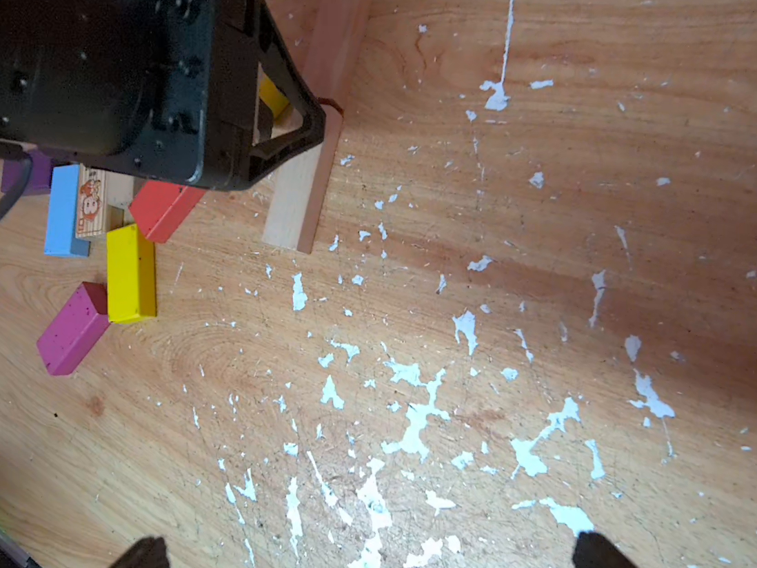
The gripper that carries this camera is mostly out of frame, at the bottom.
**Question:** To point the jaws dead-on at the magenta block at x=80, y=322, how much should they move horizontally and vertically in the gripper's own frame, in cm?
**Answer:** left 20.0 centimeters, down 6.7 centimeters

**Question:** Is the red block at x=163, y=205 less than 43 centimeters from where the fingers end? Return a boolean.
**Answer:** true

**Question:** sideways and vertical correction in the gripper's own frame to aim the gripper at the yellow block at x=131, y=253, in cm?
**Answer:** left 16.0 centimeters, down 2.3 centimeters

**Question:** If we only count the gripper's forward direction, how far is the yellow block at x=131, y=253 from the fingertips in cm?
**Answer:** about 21.9 centimeters

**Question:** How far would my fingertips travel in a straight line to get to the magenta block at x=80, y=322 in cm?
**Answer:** about 29.7 centimeters

